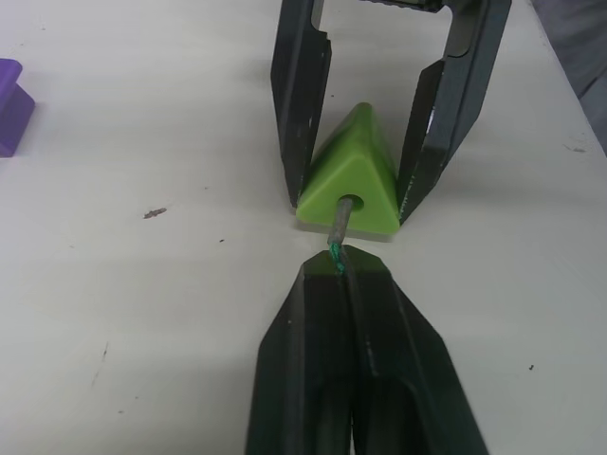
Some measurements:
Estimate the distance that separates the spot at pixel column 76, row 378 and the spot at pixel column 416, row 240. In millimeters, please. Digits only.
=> 107
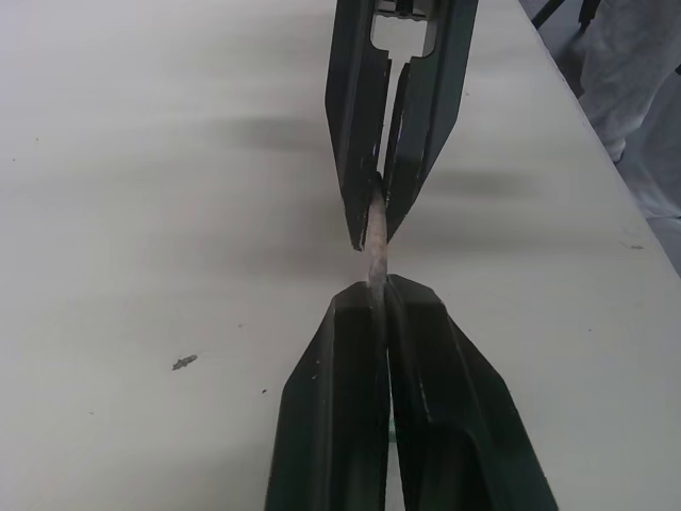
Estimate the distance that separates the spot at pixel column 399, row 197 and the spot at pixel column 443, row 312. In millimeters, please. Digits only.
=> 43
